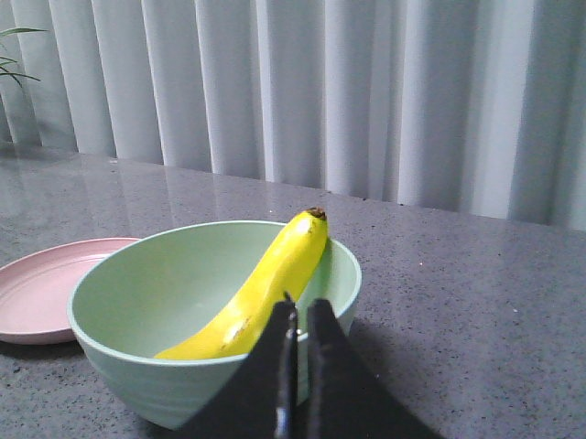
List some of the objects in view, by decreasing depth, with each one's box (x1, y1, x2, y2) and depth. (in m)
- green plant: [0, 27, 44, 88], 1.216 m
- pink plate: [0, 238, 137, 345], 0.490 m
- light green bowl: [68, 220, 362, 429], 0.376 m
- yellow banana: [155, 208, 328, 359], 0.344 m

